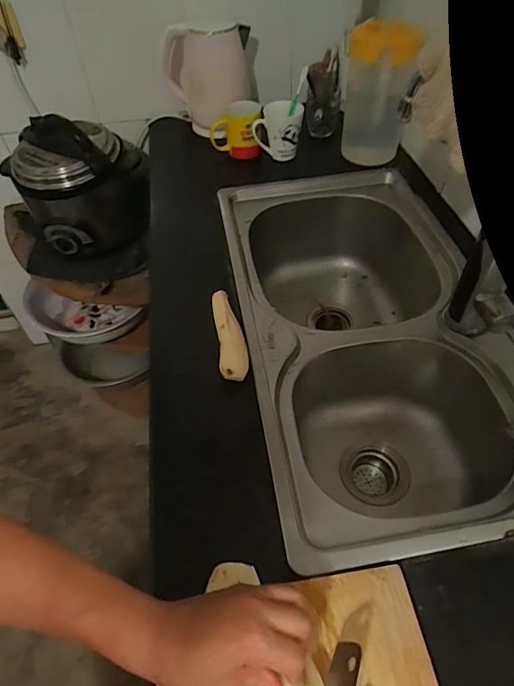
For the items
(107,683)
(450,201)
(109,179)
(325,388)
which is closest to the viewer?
(325,388)

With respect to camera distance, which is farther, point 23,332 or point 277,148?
point 23,332

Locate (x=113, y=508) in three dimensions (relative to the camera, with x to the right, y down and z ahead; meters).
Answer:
(-0.416, 0.478, 1.277)

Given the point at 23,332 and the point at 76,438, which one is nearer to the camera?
the point at 76,438

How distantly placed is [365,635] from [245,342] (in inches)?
14.02

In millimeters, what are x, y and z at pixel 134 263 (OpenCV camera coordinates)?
(-278, -180, 1000)

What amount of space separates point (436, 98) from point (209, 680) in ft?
1.853

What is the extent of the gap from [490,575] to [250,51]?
1.071m

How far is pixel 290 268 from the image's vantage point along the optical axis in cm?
95.0

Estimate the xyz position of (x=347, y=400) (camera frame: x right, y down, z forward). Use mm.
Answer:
(148, 94, 721)

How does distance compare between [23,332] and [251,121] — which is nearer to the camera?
[251,121]

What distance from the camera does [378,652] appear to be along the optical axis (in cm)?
38.8

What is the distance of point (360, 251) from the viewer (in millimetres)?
923

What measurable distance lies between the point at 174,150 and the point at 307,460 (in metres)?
0.814

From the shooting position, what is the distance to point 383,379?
0.706 m

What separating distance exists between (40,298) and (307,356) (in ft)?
2.784

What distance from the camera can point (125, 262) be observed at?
3.286 ft

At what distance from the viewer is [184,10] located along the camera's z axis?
1.175 m

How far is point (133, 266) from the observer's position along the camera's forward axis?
999 millimetres

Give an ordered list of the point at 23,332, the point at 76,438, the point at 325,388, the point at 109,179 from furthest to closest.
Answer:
the point at 23,332 → the point at 76,438 → the point at 109,179 → the point at 325,388

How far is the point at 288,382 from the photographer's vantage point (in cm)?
60.5

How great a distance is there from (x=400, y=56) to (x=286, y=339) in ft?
1.606

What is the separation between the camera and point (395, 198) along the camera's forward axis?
84.7 centimetres
